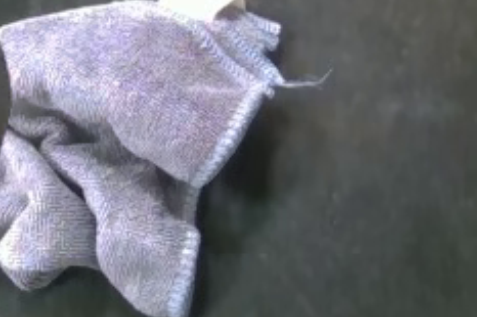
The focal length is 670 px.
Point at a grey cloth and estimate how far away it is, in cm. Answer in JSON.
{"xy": [144, 80], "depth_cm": 22.8}
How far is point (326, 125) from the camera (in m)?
0.259
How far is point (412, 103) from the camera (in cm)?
25.4
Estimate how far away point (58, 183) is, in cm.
23.8
